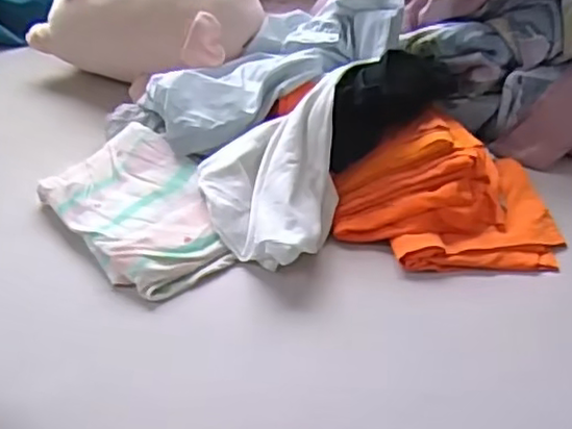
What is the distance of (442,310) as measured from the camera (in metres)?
0.804

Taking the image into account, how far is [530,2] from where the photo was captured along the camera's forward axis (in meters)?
1.011

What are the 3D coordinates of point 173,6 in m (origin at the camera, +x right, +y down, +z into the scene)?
(-0.171, -0.316, 1.049)

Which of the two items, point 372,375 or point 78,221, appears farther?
point 78,221

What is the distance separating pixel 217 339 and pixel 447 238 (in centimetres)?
32.3

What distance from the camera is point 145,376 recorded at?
0.704 m

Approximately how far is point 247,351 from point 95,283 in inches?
7.84

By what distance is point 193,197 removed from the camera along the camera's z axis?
888 millimetres

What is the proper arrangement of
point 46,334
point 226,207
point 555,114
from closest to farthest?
point 46,334 → point 226,207 → point 555,114

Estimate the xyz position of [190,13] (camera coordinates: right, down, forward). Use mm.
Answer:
(-147, -309, 1058)

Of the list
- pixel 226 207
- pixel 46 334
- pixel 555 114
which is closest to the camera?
pixel 46 334

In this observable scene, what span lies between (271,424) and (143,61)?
25.69 inches

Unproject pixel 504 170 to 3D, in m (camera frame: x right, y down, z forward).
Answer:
(0.311, -0.063, 0.967)

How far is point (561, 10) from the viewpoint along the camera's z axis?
0.980 m

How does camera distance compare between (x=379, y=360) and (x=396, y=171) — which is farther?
(x=396, y=171)

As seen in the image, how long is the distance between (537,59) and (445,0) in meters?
0.169

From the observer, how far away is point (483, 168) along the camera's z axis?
928 mm

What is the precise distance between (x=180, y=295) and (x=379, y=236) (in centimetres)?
26.4

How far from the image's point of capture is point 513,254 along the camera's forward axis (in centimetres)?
86.3

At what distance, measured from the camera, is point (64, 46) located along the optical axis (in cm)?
113.8

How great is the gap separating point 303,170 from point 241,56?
311 millimetres

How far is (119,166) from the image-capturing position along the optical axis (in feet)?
3.044
